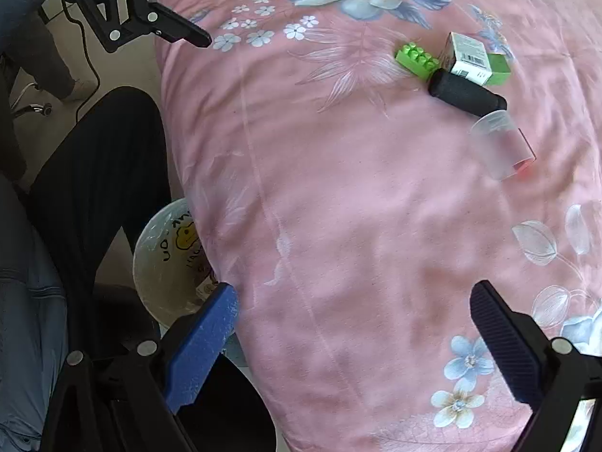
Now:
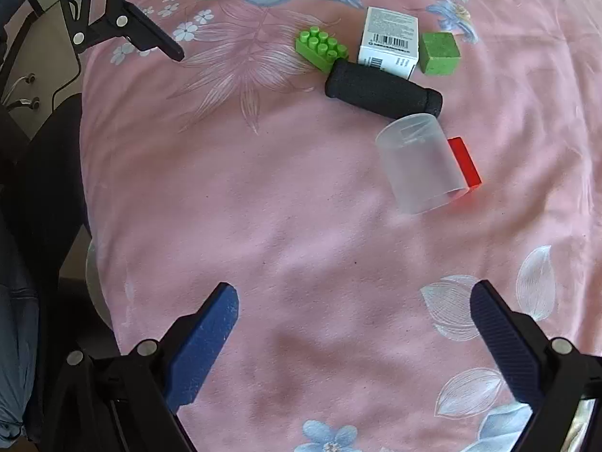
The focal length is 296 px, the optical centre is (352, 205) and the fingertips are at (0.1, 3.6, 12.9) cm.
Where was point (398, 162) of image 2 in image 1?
[490, 143]
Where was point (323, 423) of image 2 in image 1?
[465, 337]
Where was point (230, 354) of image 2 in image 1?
[389, 288]
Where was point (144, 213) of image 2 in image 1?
[298, 175]
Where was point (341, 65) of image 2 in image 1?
[445, 73]
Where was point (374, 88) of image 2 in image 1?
[467, 92]
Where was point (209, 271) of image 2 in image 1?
[366, 221]
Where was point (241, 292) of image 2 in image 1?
[391, 238]
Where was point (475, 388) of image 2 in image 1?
[553, 302]
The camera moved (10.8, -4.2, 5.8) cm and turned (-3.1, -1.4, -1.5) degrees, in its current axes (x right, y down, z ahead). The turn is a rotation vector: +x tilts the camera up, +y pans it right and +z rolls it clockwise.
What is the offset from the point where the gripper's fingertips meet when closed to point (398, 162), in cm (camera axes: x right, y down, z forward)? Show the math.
In image 1: (490, 143)
Lens distortion: too large to triangulate
Depth by eye ~ 19.4 cm
Right of the camera = (x - centre x) * depth / focal length = (398 - 352) * 19.4 / 296 = 3.0 cm
Down from the camera = (y - centre y) * depth / focal length = (162 - 205) * 19.4 / 296 = -2.8 cm
Offset = (right, down, depth) - fingertips = (3.0, -2.8, 19.4) - (0.1, 3.6, 12.9) = (2.9, -6.4, 6.5) cm
Between the fingers? no
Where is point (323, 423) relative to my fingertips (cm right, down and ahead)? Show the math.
In image 1: (465, 337)
Lens distortion: too large to triangulate
Depth by eye ~ 14.8 cm
Right of the camera ~ -1.8 cm
Down from the camera ~ 13.6 cm
Offset = (right, down, depth) - fingertips = (-1.8, 13.6, 14.8) - (0.1, 3.6, 12.9) = (-1.9, 10.0, 1.9) cm
Between the fingers? no
